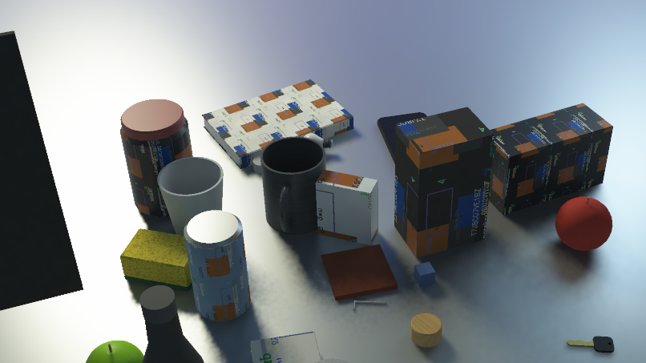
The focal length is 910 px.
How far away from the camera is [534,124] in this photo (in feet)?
3.966

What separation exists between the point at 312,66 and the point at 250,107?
0.185m

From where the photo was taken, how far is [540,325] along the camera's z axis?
104.8 cm

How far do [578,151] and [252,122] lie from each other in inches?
18.77

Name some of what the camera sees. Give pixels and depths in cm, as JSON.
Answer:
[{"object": "key", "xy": [595, 343], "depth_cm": 102.0}, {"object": "block", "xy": [424, 274], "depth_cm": 109.6}, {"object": "box", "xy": [548, 157], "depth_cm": 118.2}, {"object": "jar", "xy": [152, 148], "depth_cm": 115.8}]

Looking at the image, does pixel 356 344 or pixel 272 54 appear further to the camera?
pixel 272 54

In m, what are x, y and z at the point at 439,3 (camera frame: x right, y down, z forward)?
(0.219, -0.335, 1.716)

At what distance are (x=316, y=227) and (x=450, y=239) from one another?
0.177 m

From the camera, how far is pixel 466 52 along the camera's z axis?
156.3 cm

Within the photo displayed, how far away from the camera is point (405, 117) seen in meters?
1.393

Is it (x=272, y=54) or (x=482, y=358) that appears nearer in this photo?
(x=482, y=358)

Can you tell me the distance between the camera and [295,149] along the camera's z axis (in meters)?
1.210

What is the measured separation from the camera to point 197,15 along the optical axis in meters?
1.714

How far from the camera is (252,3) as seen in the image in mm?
1746

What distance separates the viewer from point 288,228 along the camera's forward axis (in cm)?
114.7

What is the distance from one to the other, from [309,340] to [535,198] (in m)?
0.397

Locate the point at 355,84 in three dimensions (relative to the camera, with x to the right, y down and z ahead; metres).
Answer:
(0.053, -0.159, 1.492)

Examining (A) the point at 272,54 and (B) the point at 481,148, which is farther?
(A) the point at 272,54
